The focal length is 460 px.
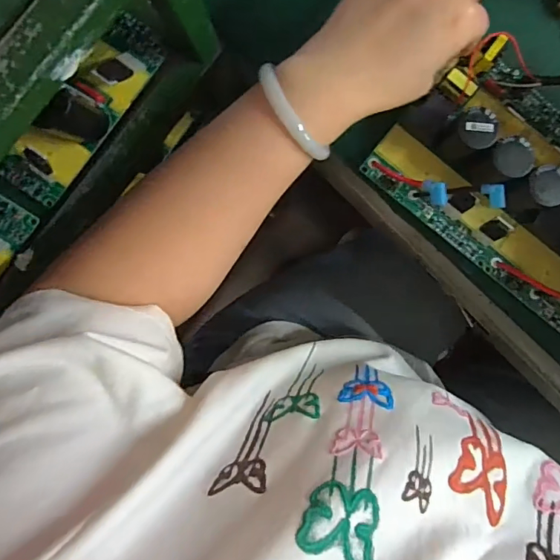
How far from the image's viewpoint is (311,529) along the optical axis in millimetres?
186

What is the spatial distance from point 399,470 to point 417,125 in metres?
0.24

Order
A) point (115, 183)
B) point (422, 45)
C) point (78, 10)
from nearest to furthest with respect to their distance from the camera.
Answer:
point (78, 10) → point (422, 45) → point (115, 183)

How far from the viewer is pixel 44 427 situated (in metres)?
0.21

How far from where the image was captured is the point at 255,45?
13.66 inches

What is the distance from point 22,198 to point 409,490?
0.985ft

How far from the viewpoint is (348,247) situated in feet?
1.71

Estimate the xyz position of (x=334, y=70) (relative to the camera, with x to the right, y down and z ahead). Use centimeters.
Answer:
(3.0, -11.6, 23.8)

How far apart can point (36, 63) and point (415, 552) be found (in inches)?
10.22

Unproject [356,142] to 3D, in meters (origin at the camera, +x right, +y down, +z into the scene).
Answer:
(0.060, -0.107, 0.338)

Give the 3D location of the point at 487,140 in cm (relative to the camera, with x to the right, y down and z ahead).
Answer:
(13.9, -9.3, 27.9)

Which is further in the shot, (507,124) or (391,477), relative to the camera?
(507,124)

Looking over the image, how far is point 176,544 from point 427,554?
104mm

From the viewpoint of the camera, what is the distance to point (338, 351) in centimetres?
32.8

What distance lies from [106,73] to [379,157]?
19.4 centimetres

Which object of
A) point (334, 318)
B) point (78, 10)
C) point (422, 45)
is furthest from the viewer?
point (334, 318)

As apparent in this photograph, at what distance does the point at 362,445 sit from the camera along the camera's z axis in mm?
223

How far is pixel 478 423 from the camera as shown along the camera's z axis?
26.1cm

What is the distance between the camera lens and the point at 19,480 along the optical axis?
0.626 feet

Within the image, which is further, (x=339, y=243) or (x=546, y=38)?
(x=339, y=243)

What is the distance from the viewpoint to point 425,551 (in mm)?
206
